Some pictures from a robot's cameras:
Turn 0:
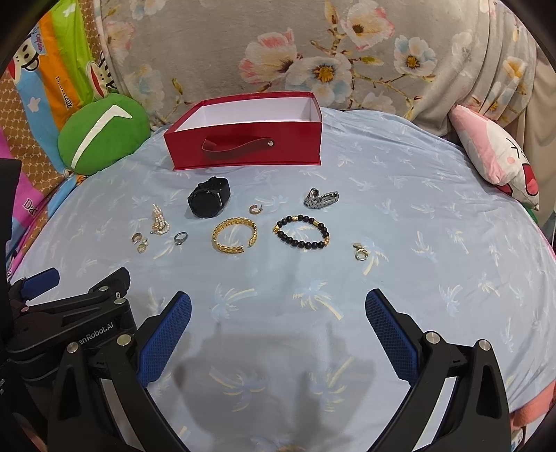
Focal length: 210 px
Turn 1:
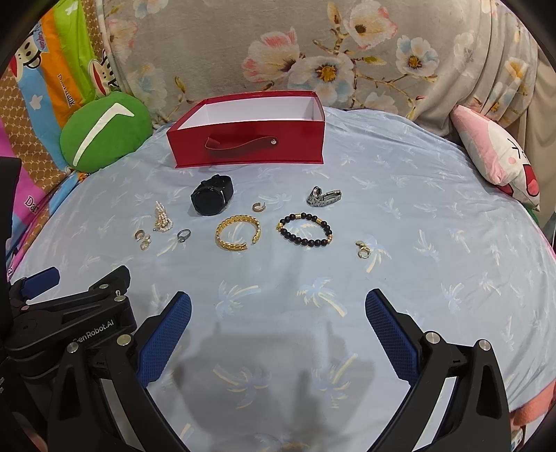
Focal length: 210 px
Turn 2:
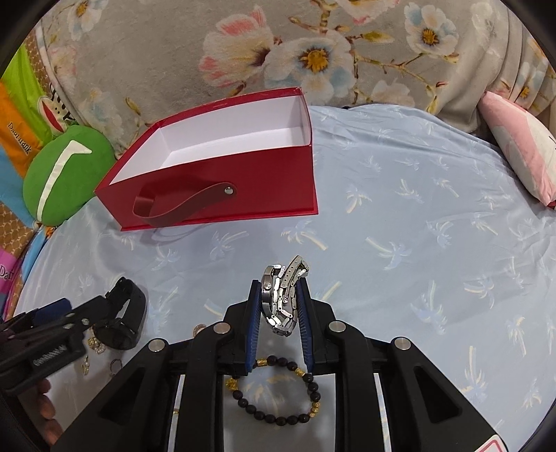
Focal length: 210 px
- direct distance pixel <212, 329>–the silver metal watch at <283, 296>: 4.7 cm
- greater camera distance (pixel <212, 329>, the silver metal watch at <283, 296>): the silver metal watch at <283, 296>
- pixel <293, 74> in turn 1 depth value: 53.6 cm
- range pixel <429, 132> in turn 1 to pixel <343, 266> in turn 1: 63.3 cm
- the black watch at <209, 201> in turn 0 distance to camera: 29.2 cm
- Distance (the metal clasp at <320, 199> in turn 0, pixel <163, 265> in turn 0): 24.3 cm
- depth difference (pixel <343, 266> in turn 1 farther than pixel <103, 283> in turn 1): 13.8 cm
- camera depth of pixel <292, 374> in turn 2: 14.0 cm
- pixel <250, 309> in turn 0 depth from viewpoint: 20.6 cm
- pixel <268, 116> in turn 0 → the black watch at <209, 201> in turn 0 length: 40.1 cm
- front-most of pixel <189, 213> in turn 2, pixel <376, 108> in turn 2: pixel <189, 213> in turn 2
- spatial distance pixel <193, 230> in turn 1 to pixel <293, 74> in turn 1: 57.3 cm
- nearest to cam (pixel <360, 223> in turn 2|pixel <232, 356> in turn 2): pixel <232, 356> in turn 2
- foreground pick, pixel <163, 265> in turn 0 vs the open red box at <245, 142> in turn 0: pixel <163, 265> in turn 0
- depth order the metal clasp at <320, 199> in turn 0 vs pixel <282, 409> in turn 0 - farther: the metal clasp at <320, 199> in turn 0
